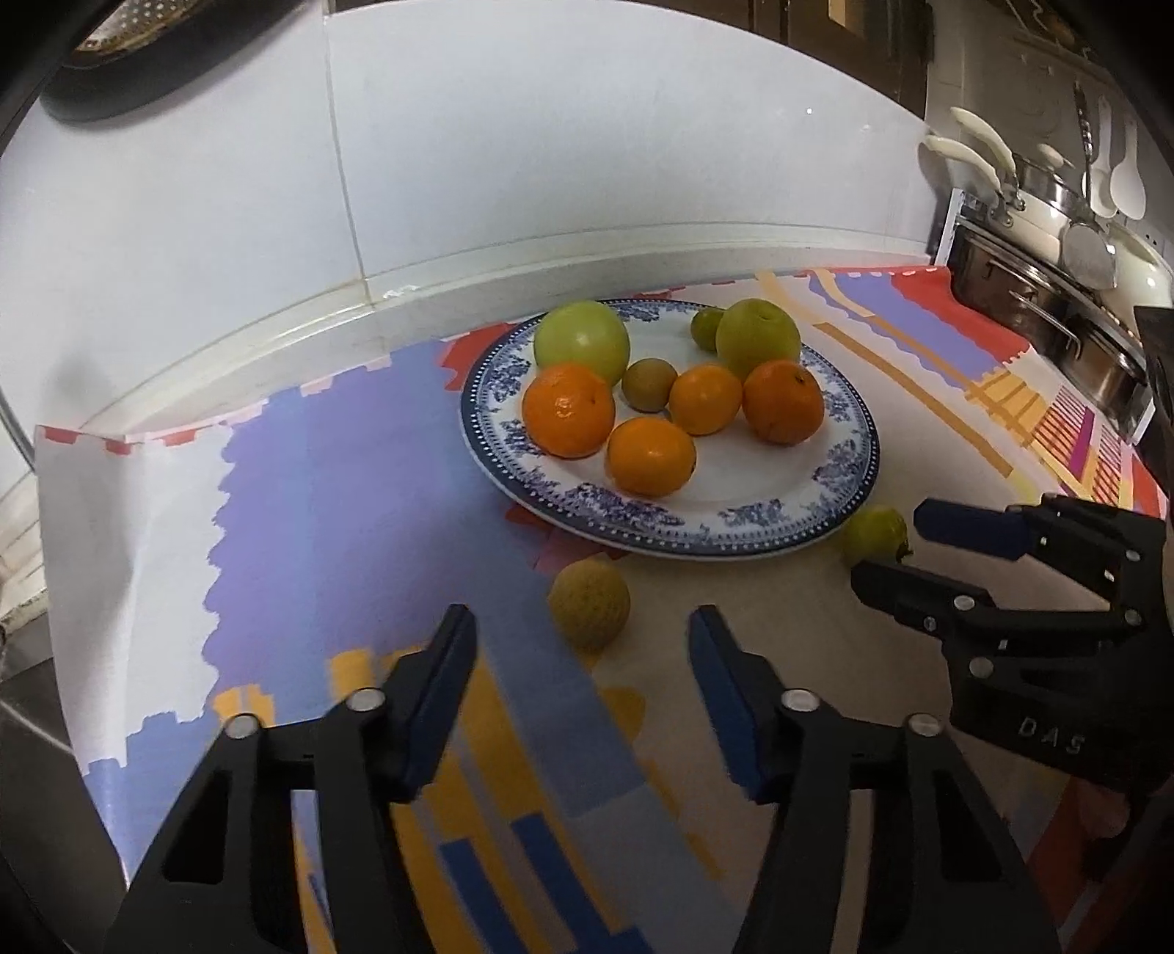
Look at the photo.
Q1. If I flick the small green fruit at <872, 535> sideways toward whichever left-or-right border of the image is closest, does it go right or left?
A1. right

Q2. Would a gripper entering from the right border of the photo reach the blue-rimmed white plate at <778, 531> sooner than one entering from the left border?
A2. yes

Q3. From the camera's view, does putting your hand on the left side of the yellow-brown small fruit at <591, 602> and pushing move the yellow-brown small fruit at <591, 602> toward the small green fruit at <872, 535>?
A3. yes

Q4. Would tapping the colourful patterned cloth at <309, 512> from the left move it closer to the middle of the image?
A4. yes

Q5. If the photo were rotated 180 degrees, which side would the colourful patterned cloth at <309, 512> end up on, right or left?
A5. right

